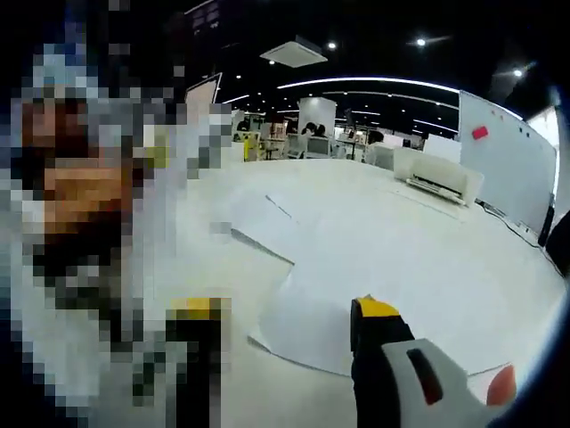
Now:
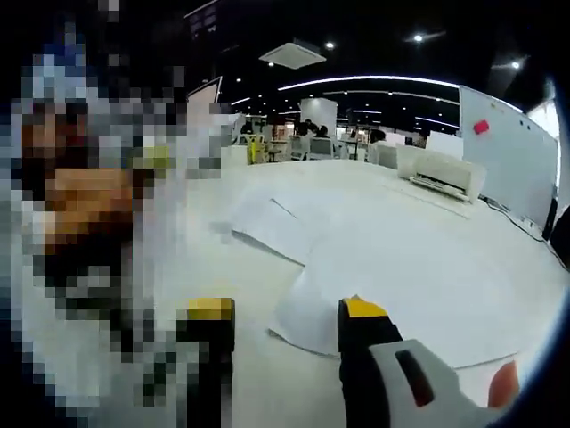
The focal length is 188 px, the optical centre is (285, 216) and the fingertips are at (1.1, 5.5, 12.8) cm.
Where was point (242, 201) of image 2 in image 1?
[237, 197]
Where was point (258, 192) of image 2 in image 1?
[253, 189]
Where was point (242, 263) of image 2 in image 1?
[233, 260]
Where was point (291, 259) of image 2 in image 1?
[282, 257]
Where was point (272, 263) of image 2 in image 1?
[262, 260]
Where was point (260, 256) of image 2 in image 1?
[251, 253]
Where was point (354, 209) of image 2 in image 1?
[347, 210]
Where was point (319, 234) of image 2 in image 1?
[311, 234]
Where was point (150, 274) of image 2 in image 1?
[140, 270]
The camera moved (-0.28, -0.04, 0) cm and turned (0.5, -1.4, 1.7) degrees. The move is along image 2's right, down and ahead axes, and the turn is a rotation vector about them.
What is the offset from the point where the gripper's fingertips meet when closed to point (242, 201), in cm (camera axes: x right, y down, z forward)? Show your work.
In image 1: (237, 197)
Lens distortion: small
With the camera's turn undone = (237, 197) rotated by (-0.5, 1.4, -1.7) degrees = (241, 200)
Disparity in x = 241 - 242 = -1 px, too small to triangulate
Depth: about 31.8 cm
Right of the camera: about -7.5 cm
Down from the camera: about -2.6 cm
From the fingertips = (right, down, depth) - fingertips = (-7.5, -2.6, 31.8) - (1.1, 5.5, 12.8) = (-8.6, -8.1, 19.0) cm
Is that point where the fingertips would close? no
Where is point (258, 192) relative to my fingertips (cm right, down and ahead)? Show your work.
In image 1: (253, 189)
Lens distortion: small
With the camera's turn undone = (253, 189) rotated by (-0.5, 1.4, -1.7) degrees = (257, 192)
Disparity in x = 257 - 258 = -1 px, too small to triangulate
Depth: about 36.8 cm
Right of the camera: about -5.4 cm
Down from the camera: about -4.8 cm
From the fingertips = (right, down, depth) - fingertips = (-5.4, -4.8, 36.8) - (1.1, 5.5, 12.8) = (-6.5, -10.3, 24.0) cm
Is that point where the fingertips would close? no
